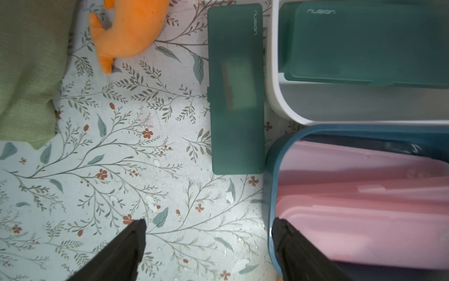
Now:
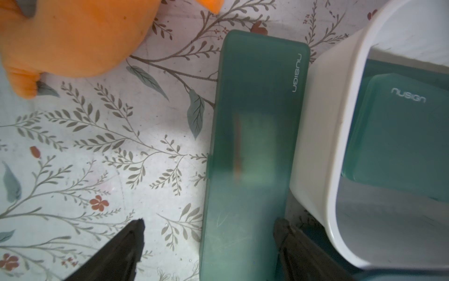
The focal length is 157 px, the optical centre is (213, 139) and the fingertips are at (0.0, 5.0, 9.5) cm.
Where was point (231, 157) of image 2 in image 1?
[223, 92]
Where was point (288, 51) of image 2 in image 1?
[248, 10]
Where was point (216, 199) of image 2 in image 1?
[216, 123]
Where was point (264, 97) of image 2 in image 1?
[237, 43]
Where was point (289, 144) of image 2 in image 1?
[260, 71]
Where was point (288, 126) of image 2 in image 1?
[257, 59]
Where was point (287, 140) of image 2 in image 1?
[258, 69]
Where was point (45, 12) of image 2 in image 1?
[118, 20]
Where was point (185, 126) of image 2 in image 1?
[193, 76]
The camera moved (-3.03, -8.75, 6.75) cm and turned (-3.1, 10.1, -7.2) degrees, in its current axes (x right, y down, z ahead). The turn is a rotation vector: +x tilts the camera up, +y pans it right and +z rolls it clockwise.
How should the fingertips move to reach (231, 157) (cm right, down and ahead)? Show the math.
Match in image 1: (223, 92)
Lens distortion: small, but non-square pixels can throw off triangulation
Depth by eye ≈ 12.8 cm
Right of the camera = (x - centre x) * depth / focal length = (231 - 213) * 12.8 / 157 = 1.5 cm
Down from the camera = (y - centre y) * depth / focal length = (157 - 139) * 12.8 / 157 = 1.5 cm
From the fingertips = (right, down, depth) - fingertips = (1.5, 1.5, 12.8) - (0.0, 5.0, 9.5) = (1.5, -3.5, 3.3) cm
Between the fingers? no
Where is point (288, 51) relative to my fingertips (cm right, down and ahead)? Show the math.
Match in image 1: (248, 10)
Lens distortion: small
Corrected for the turn = (248, 10) rotated by (3.1, -10.1, 7.2) degrees = (237, 4)
Disparity in x = 237 - 288 = -51 px
Pixels from centre = 237 - 213 = 24 px
Depth = (focal length * move right - pixels from centre * move ahead) / disparity = (157 * (-3.03) - 24 * 6.75) / (-51) = (-475.71 - 162) / (-51) = -637.71 / (-51) = 12.5 cm
Right of the camera ≈ 6.0 cm
Down from the camera ≈ -6.6 cm
From the fingertips = (right, down, depth) - fingertips = (6.0, -6.6, 12.5) - (0.0, 5.0, 9.5) = (6.0, -11.6, 3.0) cm
Between the fingers? no
